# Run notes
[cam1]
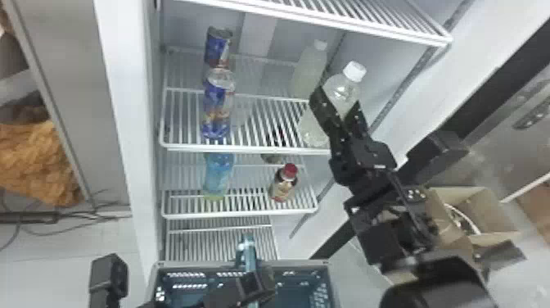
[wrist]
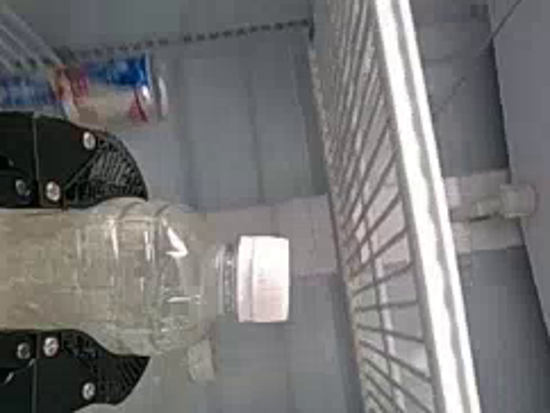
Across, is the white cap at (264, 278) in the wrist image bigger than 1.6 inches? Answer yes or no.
No.
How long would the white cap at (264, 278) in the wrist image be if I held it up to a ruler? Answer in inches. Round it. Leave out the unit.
1
